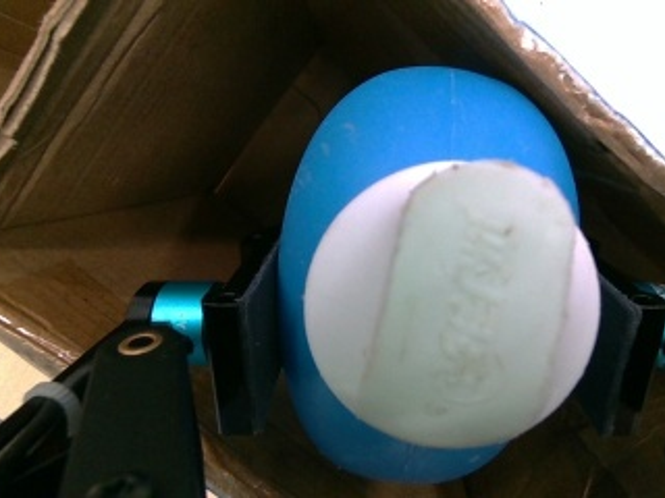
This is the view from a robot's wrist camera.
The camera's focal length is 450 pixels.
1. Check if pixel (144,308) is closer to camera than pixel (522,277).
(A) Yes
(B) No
(B) No
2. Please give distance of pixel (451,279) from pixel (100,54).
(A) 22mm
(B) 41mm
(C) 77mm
(C) 77mm
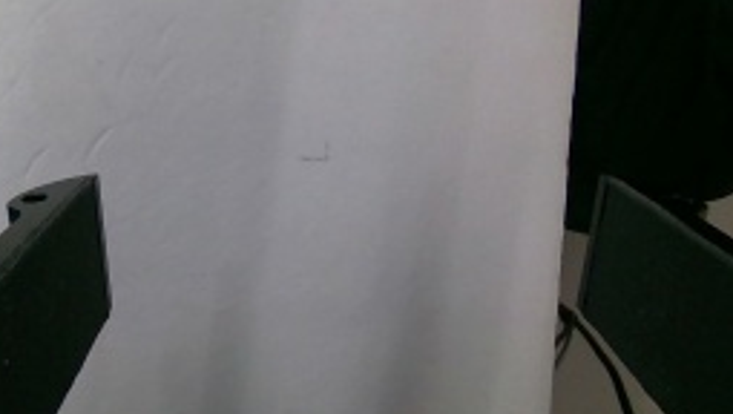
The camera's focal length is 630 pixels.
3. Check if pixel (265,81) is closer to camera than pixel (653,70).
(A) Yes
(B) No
(A) Yes
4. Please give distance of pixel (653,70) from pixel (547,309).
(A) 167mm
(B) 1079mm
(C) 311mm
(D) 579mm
(A) 167mm
